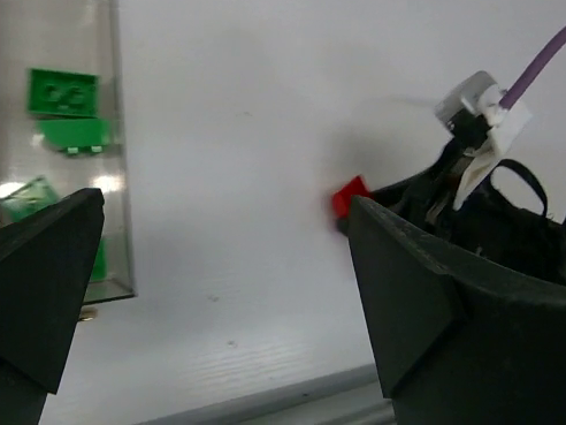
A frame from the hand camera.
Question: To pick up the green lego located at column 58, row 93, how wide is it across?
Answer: About 3.1 cm, judging by the image.

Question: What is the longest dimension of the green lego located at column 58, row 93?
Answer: 4.6 cm, roughly.

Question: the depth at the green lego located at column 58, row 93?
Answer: Estimated at 31.4 cm.

